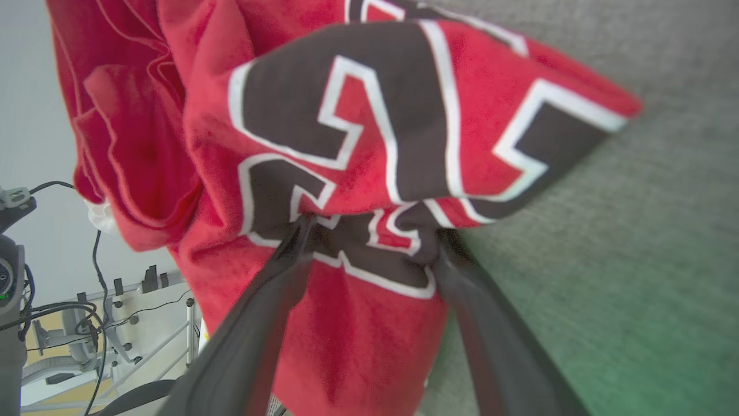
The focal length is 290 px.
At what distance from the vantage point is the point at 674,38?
51 millimetres
